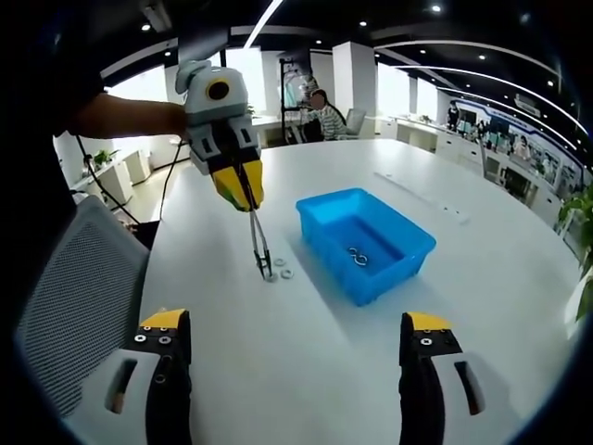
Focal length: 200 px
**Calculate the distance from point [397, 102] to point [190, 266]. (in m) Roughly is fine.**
5.76 m.

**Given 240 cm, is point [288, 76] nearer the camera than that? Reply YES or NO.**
YES.

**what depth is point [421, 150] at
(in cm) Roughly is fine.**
84 cm.

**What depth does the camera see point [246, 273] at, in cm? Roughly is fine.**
24 cm.

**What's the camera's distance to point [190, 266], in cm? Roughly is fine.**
25 cm.

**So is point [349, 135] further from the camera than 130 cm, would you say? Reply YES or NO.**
YES.

